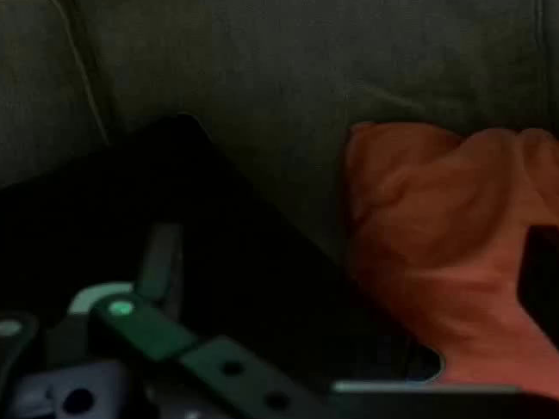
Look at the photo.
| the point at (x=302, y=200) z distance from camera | 81.9 centimetres. |
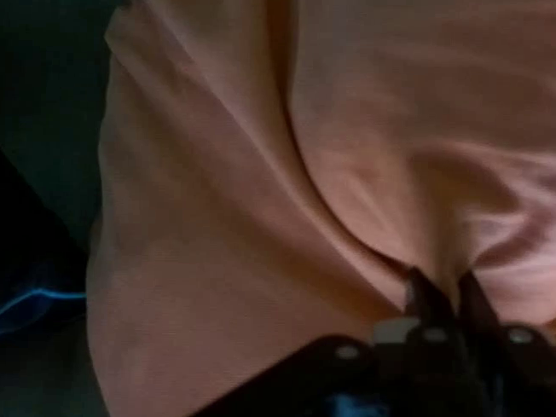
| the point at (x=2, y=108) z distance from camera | 58.8 centimetres. |
